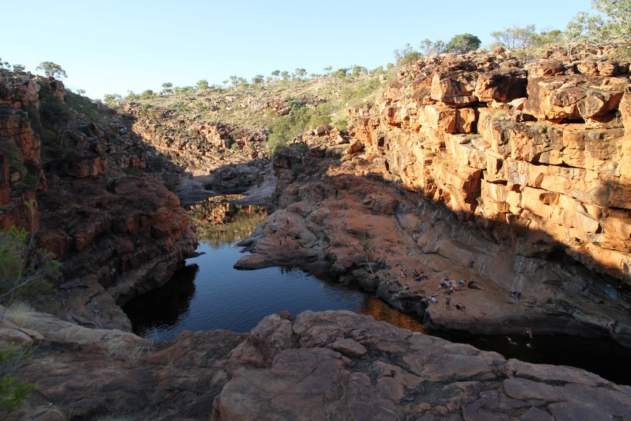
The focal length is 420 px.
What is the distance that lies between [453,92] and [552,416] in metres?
23.7

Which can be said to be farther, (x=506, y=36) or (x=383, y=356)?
(x=506, y=36)

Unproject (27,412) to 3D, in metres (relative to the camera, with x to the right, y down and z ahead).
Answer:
(-5.45, 3.82, 7.91)

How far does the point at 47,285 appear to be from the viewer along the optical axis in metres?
17.0

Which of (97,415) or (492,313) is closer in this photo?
(97,415)

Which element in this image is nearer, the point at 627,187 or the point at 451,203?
the point at 627,187

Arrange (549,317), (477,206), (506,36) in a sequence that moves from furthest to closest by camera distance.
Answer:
(506,36)
(477,206)
(549,317)

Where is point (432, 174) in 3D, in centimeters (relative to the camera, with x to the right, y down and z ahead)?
(872, -267, 3119)

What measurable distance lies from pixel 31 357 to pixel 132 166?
110ft

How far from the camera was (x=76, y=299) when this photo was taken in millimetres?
22125

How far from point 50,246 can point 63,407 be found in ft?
58.3

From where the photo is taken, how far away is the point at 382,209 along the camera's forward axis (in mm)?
35562

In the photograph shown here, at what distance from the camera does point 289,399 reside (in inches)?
325

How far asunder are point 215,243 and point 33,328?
3190 cm

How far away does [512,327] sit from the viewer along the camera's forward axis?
21672 millimetres

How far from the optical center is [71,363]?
10.4 m

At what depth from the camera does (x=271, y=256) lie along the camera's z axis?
35438mm

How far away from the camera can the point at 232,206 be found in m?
63.1

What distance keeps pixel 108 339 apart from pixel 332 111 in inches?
2844

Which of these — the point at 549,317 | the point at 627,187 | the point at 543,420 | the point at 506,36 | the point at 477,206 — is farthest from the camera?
the point at 506,36

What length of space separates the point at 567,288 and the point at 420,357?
1651 centimetres

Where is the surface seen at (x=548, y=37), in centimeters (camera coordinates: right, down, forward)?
(2800, -2077, 5028)

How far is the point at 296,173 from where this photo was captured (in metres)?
54.3
